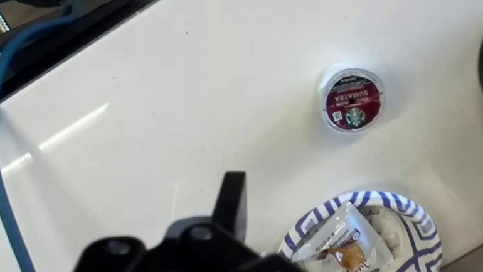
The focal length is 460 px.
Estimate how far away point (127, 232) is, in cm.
39.7
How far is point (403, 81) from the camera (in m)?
0.377
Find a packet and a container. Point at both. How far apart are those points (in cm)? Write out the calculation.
Packet: pixel (345, 243), depth: about 38.7 cm
Container: pixel (351, 100), depth: about 33.1 cm
Offset in the image plane: about 11.5 cm
Depth offset = 38.7 - 33.1 = 5.6 cm
Distance = sqrt(offset in the image plane^2 + depth offset^2) = sqrt(11.5^2 + 5.6^2) = 12.8 cm
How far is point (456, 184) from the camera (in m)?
0.427
